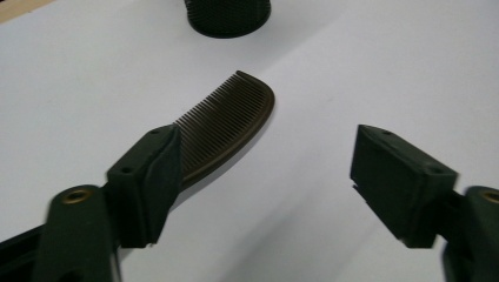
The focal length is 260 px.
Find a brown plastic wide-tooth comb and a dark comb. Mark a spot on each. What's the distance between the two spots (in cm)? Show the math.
Brown plastic wide-tooth comb: pixel (223, 122), depth ≈ 18.0 cm
Dark comb: pixel (223, 19), depth ≈ 21.9 cm
Gap across the image ≈ 9.2 cm
Depth gap = 21.9 − 18.0 = 3.9 cm
Straight-line distance = √(gap across the image² + depth gap²) = √(9.2² + 3.9²) = 10.0 cm
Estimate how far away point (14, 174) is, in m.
0.172
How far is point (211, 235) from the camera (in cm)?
14.6
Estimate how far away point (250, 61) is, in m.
0.214
